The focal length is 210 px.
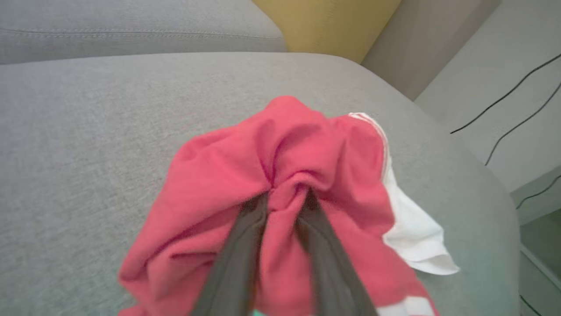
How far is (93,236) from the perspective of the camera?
0.10m

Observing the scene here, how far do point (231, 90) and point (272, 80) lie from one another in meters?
0.07

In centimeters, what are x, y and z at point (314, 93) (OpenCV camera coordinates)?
(4.7, -10.2, 29.5)

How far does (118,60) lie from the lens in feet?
0.63

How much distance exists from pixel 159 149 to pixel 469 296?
0.28 m

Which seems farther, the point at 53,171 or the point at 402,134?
the point at 402,134

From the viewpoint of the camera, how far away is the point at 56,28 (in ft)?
0.86

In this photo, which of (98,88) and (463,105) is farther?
(463,105)

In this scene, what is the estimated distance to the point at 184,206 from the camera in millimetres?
74

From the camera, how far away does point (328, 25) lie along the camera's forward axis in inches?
21.05

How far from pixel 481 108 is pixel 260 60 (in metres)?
0.90

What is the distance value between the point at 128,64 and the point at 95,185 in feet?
0.45

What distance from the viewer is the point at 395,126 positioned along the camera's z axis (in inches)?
13.49

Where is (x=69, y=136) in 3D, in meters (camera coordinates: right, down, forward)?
(-0.131, -0.019, 0.127)

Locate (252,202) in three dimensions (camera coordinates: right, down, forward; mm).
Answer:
(-11, 13, 82)

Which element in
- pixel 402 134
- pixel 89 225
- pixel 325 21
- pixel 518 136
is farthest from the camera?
pixel 518 136

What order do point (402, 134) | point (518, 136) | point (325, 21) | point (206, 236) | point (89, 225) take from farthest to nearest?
point (518, 136)
point (325, 21)
point (402, 134)
point (89, 225)
point (206, 236)

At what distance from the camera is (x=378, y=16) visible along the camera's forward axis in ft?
2.03

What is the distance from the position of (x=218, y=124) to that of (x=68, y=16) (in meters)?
0.30

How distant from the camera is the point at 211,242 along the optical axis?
2.96 inches

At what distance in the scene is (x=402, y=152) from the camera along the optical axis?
0.967 ft

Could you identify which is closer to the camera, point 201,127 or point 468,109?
point 201,127

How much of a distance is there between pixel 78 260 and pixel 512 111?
1.10m
